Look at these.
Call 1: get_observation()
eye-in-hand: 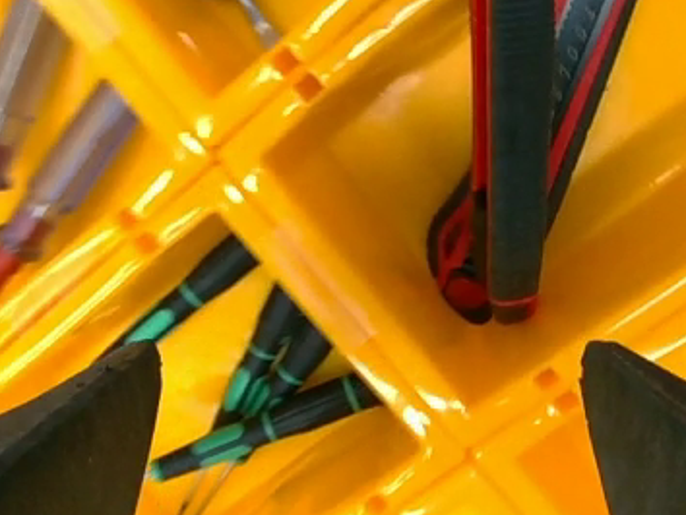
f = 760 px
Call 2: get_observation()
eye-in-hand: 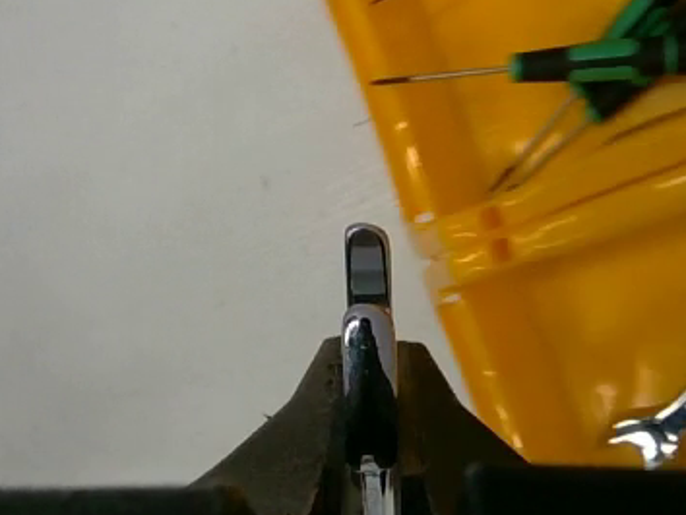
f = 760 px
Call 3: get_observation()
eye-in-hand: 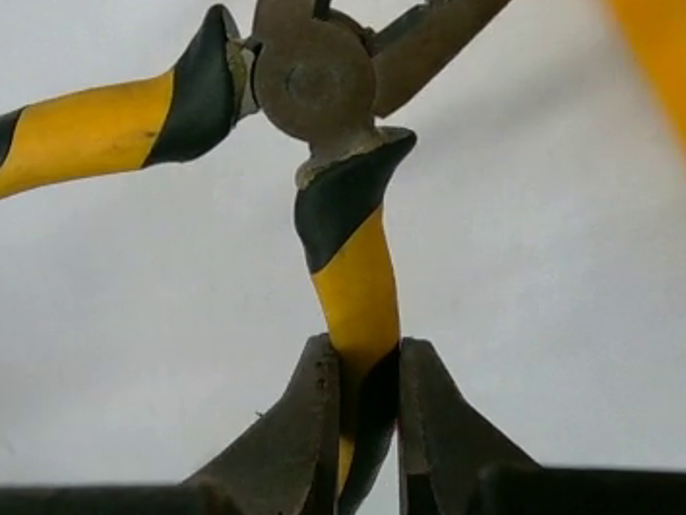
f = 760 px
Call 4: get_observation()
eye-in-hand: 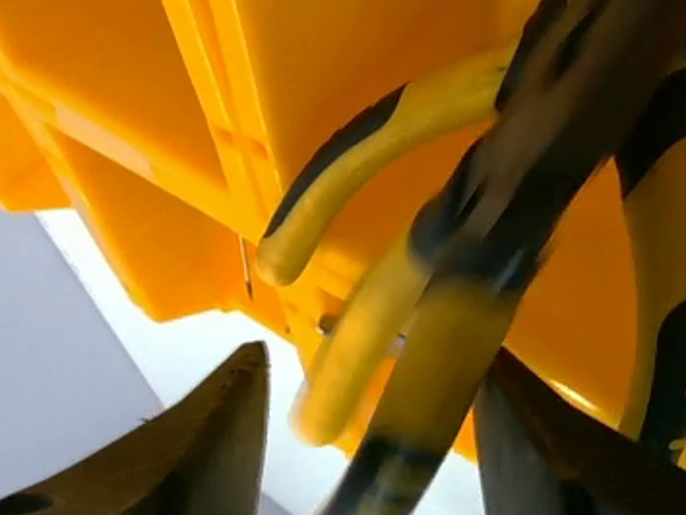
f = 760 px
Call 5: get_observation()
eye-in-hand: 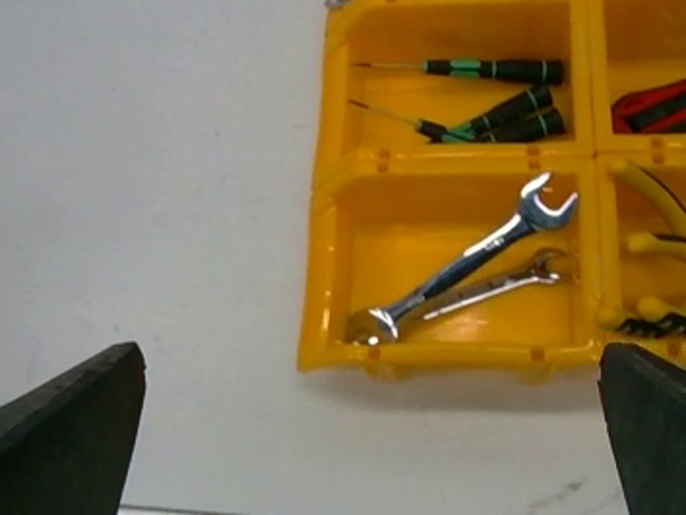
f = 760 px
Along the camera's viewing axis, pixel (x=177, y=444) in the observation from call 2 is 42.7 cm out.
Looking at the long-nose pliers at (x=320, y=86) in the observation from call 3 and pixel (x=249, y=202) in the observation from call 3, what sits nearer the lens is the long-nose pliers at (x=320, y=86) in the observation from call 3.
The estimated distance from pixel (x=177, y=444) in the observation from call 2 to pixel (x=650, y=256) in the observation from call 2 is 27.9 cm.
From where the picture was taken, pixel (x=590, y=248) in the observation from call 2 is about 27.1 cm away.
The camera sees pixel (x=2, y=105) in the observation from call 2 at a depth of 47.6 cm.
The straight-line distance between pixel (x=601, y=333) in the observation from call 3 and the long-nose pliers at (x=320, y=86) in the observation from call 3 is 20.4 cm.
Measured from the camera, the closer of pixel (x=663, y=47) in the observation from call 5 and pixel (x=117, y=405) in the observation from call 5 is pixel (x=117, y=405) in the observation from call 5.
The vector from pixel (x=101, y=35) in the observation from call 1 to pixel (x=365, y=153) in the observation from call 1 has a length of 10.7 cm.
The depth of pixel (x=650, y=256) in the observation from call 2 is 26.0 cm.
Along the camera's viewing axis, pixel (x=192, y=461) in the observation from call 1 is 30.4 cm out.
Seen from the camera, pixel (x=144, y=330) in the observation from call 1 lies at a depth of 29.3 cm.
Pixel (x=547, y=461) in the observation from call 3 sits 30.7 cm from the camera.
